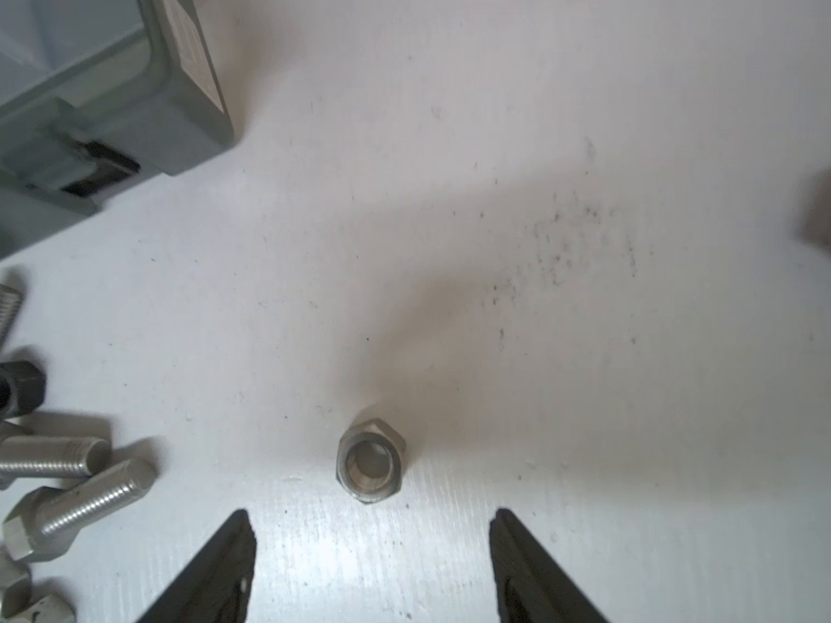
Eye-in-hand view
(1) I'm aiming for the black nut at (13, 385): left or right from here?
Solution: left
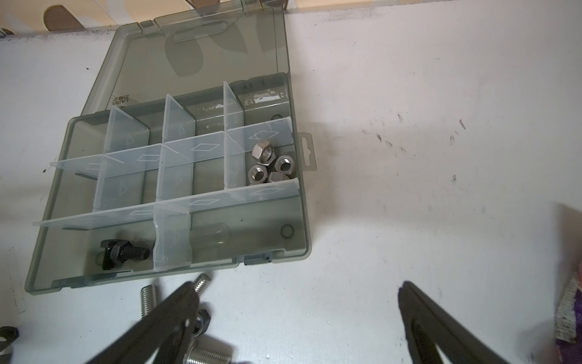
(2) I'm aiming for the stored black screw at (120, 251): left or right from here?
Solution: left
